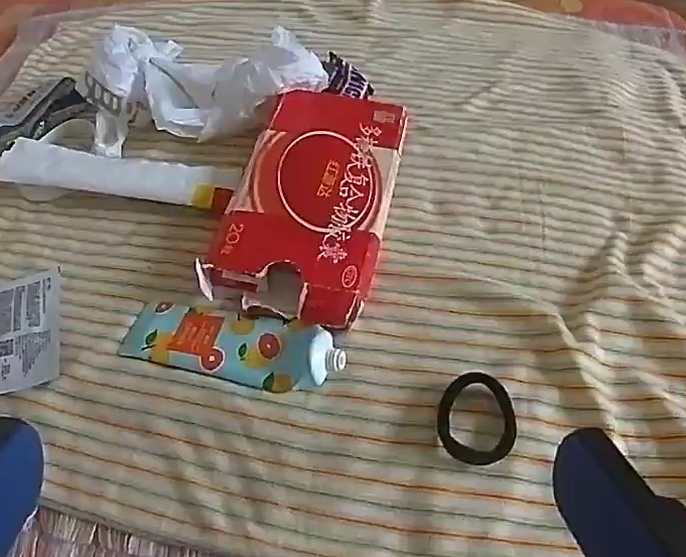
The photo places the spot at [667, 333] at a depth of 277 mm.
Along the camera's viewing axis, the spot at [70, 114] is 421 mm out.
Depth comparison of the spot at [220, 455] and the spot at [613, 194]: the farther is the spot at [613, 194].
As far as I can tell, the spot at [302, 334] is 284 mm from the camera.
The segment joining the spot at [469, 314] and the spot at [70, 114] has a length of 325 mm.
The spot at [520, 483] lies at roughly 244 mm from the camera.
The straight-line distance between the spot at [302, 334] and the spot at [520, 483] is 119 mm.
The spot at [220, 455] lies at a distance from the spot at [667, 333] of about 220 mm.
